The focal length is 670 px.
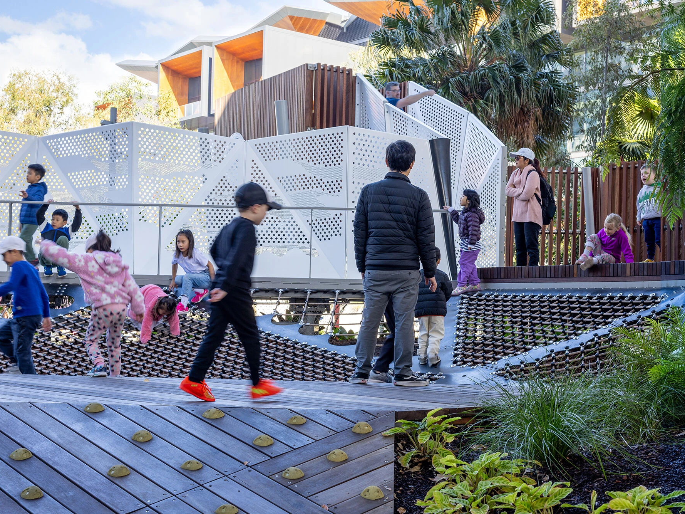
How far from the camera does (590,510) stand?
274 centimetres

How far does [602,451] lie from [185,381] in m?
2.27

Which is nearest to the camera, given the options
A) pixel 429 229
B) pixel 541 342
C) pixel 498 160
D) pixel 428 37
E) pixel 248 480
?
pixel 248 480

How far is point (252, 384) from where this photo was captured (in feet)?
13.4

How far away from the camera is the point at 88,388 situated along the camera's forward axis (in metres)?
4.28

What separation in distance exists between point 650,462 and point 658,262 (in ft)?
16.2

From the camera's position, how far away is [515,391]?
13.9ft

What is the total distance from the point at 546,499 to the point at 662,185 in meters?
1.63

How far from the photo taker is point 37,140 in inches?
494

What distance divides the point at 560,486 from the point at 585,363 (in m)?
2.85

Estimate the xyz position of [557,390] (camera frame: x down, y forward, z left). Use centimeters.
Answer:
(68, 341, -110)

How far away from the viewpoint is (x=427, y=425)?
3.56m

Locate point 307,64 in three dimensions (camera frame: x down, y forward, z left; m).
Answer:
(-4.47, 15.64, 0.82)

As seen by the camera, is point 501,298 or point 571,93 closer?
point 501,298

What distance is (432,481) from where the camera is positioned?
3414 mm

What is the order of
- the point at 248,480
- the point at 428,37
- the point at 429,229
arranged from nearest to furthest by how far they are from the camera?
the point at 248,480 → the point at 429,229 → the point at 428,37

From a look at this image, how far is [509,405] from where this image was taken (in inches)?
140

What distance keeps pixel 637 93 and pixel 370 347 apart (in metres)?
2.52

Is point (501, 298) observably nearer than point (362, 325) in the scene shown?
No

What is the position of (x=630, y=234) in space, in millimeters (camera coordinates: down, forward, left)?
(-358, 10359, -4502)

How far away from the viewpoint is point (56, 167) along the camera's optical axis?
41.0 ft

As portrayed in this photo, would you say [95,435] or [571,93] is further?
[571,93]

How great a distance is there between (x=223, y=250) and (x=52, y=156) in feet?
32.3
